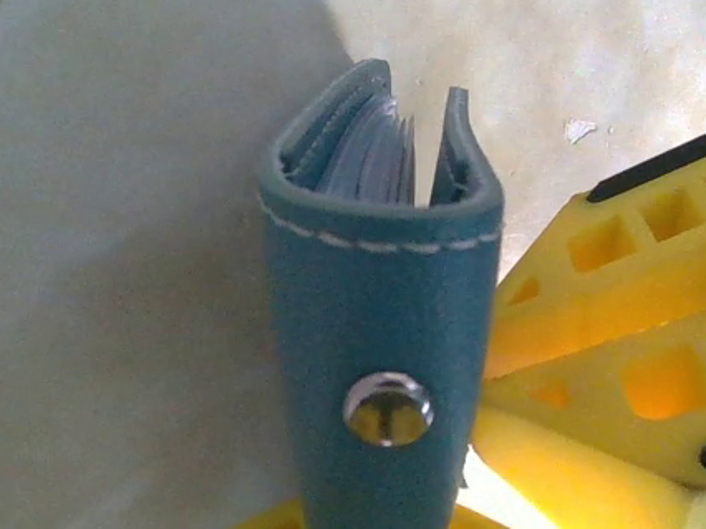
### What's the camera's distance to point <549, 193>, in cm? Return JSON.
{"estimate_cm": 15.3}

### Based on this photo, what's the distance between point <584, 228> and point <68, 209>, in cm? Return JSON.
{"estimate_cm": 8.0}

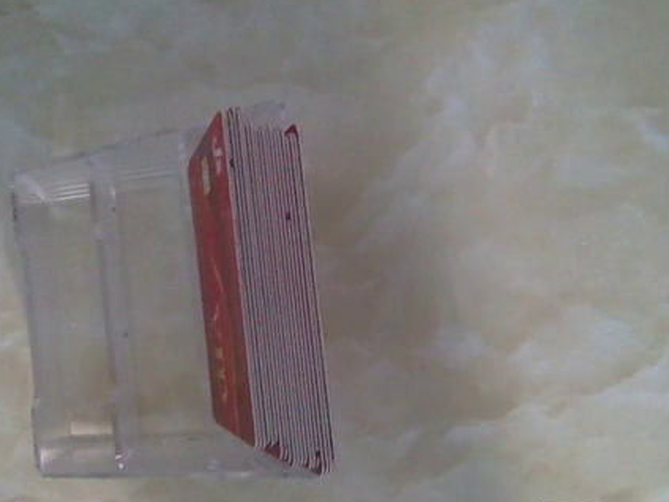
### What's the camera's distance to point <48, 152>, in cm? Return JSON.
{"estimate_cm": 25.0}

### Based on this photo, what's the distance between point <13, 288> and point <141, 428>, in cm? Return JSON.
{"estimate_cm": 8.0}

